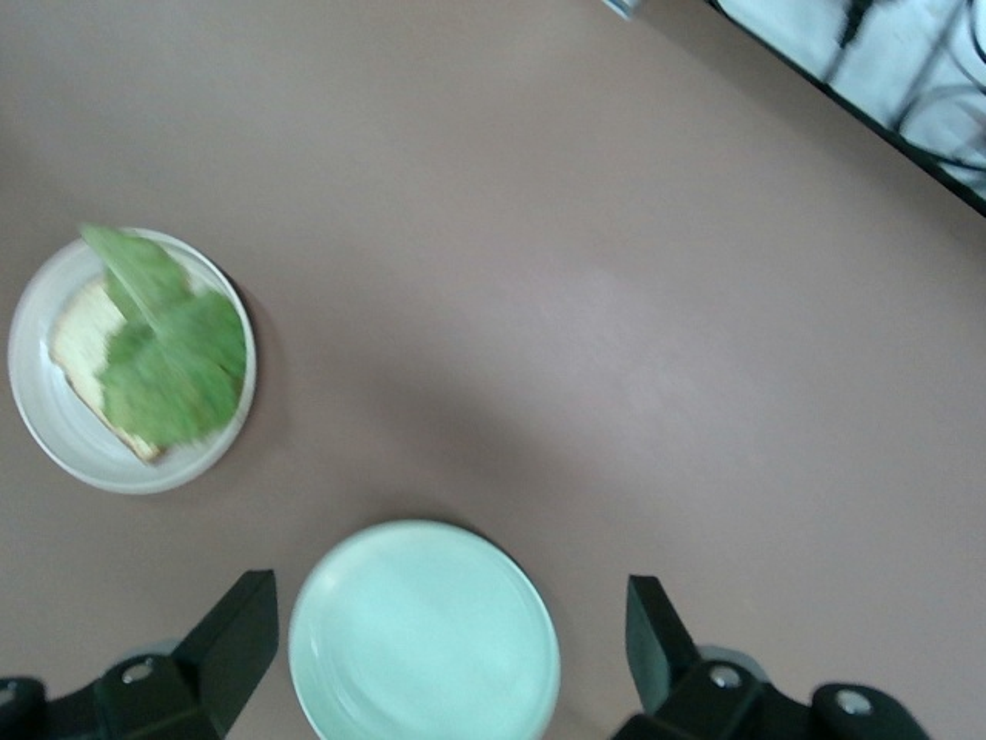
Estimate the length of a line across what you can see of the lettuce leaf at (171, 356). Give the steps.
Physical size ≈ 15.3 cm
Edges: (158, 244), (182, 442)
Size in the image = √((182 − 158)² + (442 − 244)²) = 199 px
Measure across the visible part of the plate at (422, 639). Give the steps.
Physical size ≈ 19.6 cm
Edges: (290, 630), (553, 630)
Size in the image = 553 − 290 = 263 px
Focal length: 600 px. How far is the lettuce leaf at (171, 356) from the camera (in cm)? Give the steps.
Depth = focal length × physical size / size in the image = 600 × 15.3 / 199 = 46.1 cm
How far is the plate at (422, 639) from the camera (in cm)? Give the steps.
Depth = focal length × physical size / size in the image = 600 × 19.6 / 263 = 44.7 cm
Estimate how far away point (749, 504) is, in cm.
43.8
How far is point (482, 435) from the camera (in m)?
0.454
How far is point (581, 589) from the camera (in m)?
0.448
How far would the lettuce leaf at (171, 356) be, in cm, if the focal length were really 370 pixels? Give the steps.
Depth = focal length × physical size / size in the image = 370 × 15.3 / 199 = 28.4 cm
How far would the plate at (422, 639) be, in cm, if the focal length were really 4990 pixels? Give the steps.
Depth = focal length × physical size / size in the image = 4990 × 19.6 / 263 = 371.9 cm
